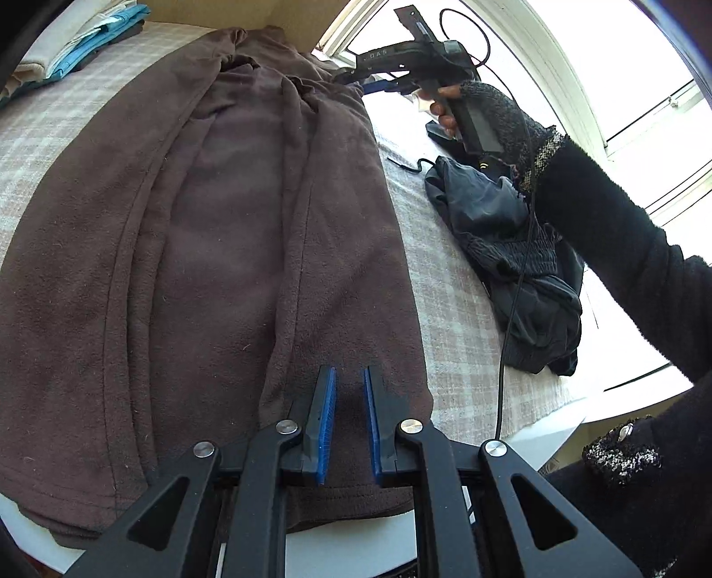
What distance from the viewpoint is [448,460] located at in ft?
0.21

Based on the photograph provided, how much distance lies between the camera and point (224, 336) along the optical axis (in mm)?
117

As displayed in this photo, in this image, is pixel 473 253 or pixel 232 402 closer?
pixel 232 402

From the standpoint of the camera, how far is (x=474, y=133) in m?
0.24

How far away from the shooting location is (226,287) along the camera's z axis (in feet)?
0.42

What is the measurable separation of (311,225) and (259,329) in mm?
72

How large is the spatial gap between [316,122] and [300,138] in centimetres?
4.1

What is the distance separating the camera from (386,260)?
0.592ft

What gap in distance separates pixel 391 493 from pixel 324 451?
2.68 inches

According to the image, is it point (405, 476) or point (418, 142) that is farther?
point (418, 142)

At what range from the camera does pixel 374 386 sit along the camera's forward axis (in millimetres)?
107

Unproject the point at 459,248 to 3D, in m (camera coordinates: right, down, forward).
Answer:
(0.126, -0.060, 0.303)

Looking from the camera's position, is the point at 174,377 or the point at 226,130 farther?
the point at 226,130

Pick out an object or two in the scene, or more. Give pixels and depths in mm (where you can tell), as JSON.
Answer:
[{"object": "brown fleece garment", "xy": [249, 222], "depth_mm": 150}, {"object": "black cable", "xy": [512, 311]}, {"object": "dark crumpled garment", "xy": [503, 249], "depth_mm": 282}]

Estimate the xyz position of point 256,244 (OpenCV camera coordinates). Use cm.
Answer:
(-5.4, -3.1, 14.7)

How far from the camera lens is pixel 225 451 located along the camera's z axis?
0.07 meters

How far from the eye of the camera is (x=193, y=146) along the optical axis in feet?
0.47

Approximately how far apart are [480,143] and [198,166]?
27.6 cm
